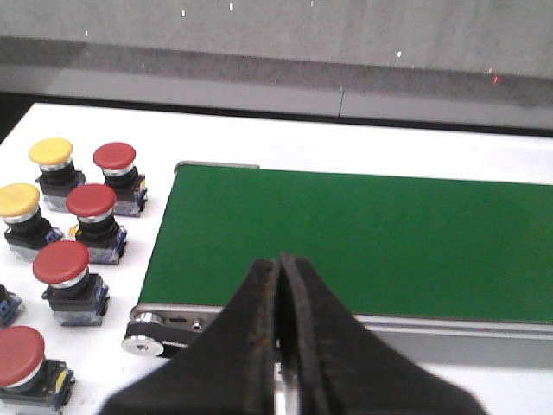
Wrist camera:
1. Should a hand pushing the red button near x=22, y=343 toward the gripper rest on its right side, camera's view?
no
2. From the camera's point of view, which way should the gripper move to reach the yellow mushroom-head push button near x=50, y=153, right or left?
left
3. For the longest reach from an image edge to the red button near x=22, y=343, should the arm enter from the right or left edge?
right
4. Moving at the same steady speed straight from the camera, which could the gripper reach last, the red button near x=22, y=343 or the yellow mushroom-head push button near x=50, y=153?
the yellow mushroom-head push button
